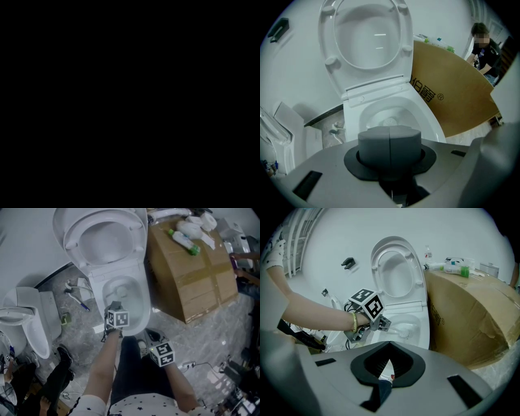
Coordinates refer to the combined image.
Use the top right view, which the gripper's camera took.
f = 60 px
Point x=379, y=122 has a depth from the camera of 383 mm.
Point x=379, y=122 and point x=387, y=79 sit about 266 mm from each other.
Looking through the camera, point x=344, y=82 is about 211 mm away.
